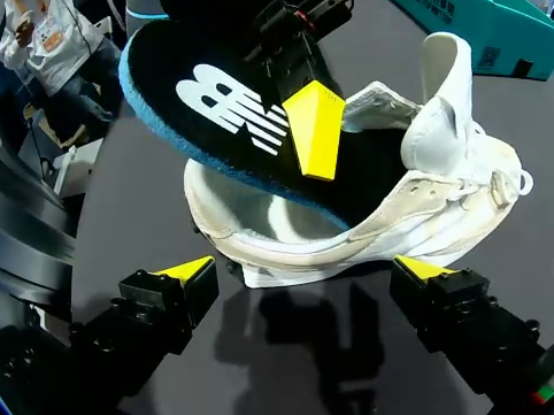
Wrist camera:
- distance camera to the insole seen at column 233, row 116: 8 cm.
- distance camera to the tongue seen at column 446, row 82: 7 cm.
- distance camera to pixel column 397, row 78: 27 cm.
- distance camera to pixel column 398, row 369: 15 cm.
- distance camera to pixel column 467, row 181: 11 cm.
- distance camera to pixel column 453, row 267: 17 cm.
